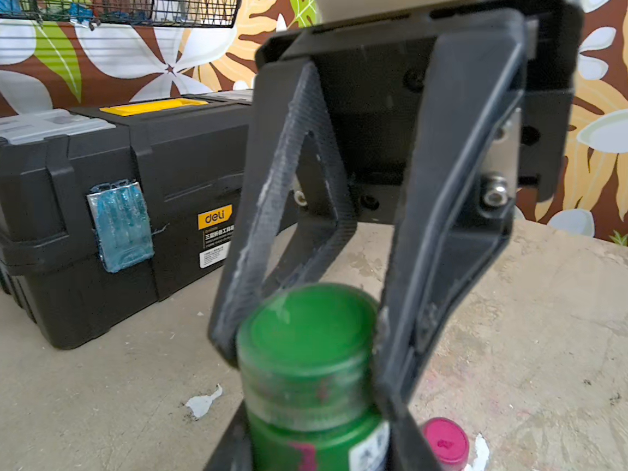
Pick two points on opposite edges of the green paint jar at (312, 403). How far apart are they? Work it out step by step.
Actual size ≈ 2.4 cm
Edge pixels: (247, 410), (372, 398)
Apparent size = √((372 - 247)² + (410 - 398)²) = 126 px
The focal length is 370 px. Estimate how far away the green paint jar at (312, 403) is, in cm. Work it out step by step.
Depth = focal length × actual size / apparent size = 370 × 2.4 / 126 = 7.0 cm
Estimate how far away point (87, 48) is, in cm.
49.6
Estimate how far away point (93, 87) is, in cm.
51.2
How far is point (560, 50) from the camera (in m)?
0.097
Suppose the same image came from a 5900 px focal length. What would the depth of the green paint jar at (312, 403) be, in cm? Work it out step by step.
Depth = focal length × actual size / apparent size = 5900 × 2.4 / 126 = 112.4 cm
